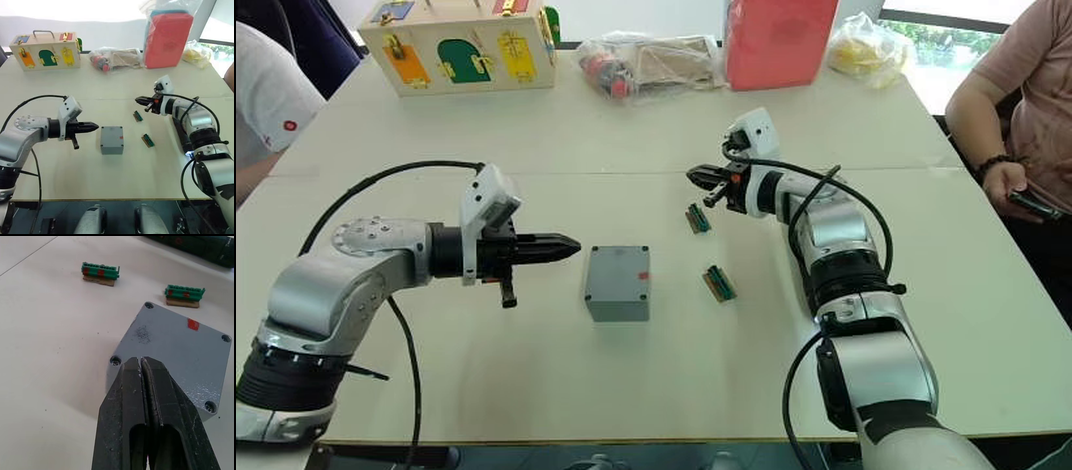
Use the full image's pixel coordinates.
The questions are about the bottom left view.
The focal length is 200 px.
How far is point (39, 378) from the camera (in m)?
0.175
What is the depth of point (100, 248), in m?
0.305
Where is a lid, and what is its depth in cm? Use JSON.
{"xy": [174, 351], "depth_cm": 14.2}
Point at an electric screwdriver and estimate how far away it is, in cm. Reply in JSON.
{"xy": [194, 246], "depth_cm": 29.4}
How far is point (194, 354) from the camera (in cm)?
14.2
